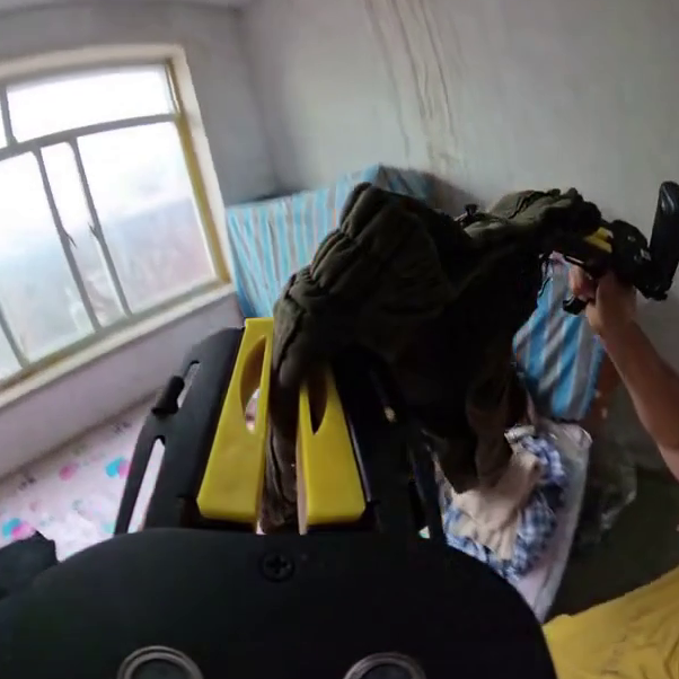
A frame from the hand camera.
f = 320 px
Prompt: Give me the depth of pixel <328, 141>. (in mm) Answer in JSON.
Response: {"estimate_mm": 1956}

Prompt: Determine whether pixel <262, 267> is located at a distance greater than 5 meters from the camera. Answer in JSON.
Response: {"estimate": false}

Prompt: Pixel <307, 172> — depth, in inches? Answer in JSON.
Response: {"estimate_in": 85.9}

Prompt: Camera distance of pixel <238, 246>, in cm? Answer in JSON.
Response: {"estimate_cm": 203.3}

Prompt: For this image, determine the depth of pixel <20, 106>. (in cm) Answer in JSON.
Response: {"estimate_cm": 89.9}

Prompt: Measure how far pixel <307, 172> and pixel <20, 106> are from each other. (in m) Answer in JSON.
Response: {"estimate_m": 2.074}

